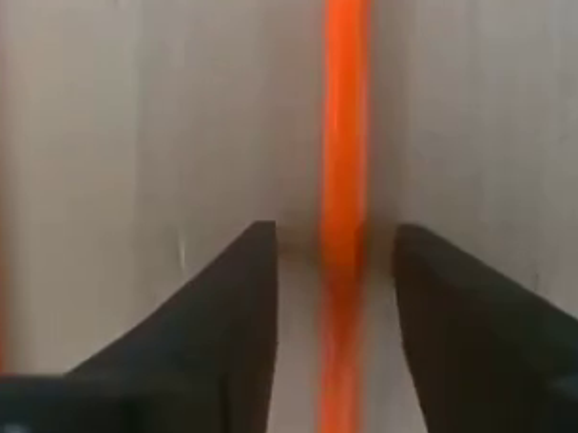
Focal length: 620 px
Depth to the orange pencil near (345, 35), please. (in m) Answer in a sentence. Relative to the camera, the orange pencil near (345, 35) sits at a depth of 0.099 m.
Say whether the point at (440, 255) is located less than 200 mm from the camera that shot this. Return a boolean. true
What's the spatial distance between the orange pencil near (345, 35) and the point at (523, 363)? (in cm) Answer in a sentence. The 3D distance between the orange pencil near (345, 35) and the point at (523, 363) comes to 5.7 cm.
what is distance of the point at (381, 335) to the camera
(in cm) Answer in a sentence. Looking through the camera, the point at (381, 335) is about 11.2 cm away.
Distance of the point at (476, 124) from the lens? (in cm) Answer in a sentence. The point at (476, 124) is at a depth of 10.3 cm.
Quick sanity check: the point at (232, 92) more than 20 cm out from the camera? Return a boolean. false
